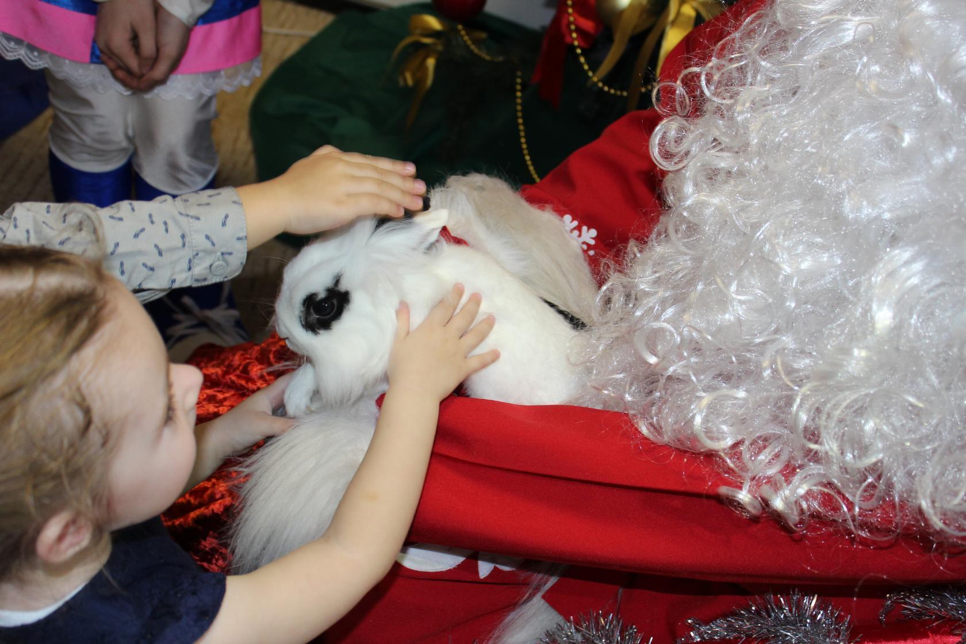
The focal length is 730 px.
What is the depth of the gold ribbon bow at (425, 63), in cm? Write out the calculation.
Opposite edges: (484, 33), (405, 128)
Actual span: about 27.3 cm
Span in the image = sqrt((484 - 405)^2 + (128 - 33)^2) = 124 px
Depth = focal length * actual span / span in the image = 730 * 27.3 / 124 = 160.7 cm
